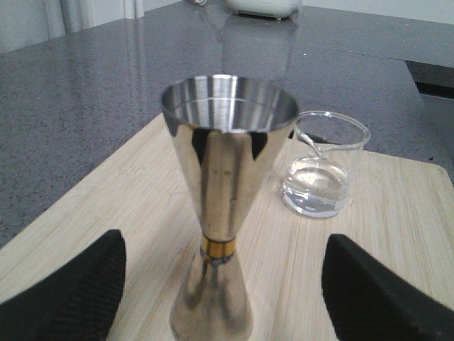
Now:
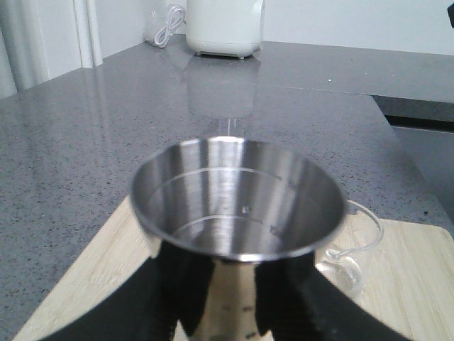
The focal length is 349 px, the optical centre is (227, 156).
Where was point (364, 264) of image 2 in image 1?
[357, 184]
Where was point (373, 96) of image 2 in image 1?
[406, 62]
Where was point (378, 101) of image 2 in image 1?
[411, 67]
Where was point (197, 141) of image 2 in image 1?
moved
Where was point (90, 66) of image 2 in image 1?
[132, 17]
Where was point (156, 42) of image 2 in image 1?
[196, 0]
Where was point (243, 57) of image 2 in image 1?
[281, 19]
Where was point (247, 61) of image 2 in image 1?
[284, 22]
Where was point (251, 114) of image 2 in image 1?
[279, 67]
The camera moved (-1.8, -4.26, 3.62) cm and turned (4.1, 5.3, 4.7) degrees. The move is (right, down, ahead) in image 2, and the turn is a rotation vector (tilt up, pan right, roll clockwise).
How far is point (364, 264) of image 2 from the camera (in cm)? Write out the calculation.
In image 1: (357, 184)
Lens distortion: small
Corrected for the turn = (357, 184) rotated by (-4.1, -5.3, -4.7) degrees = (325, 199)
Parallax in y = 199 - 264 = -65 px
Pixels from centre = 199 - 156 = 43 px
Depth = (focal length * move down - pixels from centre * move ahead) / parallax = (349 * (-4.26) - 43 * 3.62) / (-65) = (-1486.74 - 155.66) / (-65) = -1642.4 / (-65) = 25.3 cm
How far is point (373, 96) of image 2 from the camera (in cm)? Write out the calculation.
In image 1: (406, 62)
Lens distortion: small
Corrected for the turn = (406, 62) rotated by (-4.1, -5.3, -4.7) degrees = (358, 79)
Parallax in y = 79 - 96 = -17 px
Pixels from centre = 79 - 156 = -77 px
Depth = (focal length * move down - pixels from centre * move ahead) / parallax = (349 * (-4.26) - (-77) * 3.62) / (-17) = (-1486.74 - (-278.74)) / (-17) = -1208 / (-17) = 71.1 cm
